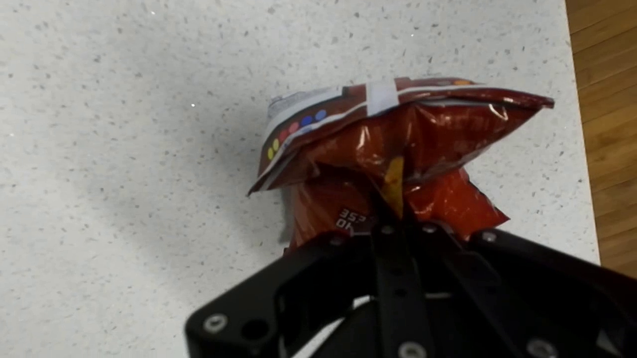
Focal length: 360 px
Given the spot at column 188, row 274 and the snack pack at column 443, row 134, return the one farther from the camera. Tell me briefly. The more distant is the spot at column 188, row 274.
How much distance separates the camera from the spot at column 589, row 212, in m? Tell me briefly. The spot at column 589, row 212 sits about 0.24m away.
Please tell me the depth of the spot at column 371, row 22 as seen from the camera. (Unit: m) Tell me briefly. 0.18m from the camera.
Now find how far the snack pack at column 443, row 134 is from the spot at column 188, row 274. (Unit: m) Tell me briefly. Just about 0.21m.
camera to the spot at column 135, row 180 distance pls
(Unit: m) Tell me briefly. Close to 0.22m.
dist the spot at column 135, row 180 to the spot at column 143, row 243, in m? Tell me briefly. I get 0.05m.
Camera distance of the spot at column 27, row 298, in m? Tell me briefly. The camera is 0.26m from the spot at column 27, row 298.
